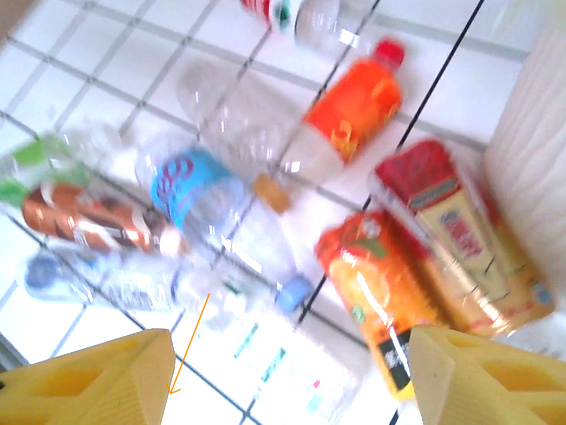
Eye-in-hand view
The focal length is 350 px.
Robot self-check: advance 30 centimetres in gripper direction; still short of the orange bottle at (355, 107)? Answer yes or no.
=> No
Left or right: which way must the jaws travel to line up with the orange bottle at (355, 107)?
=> Right
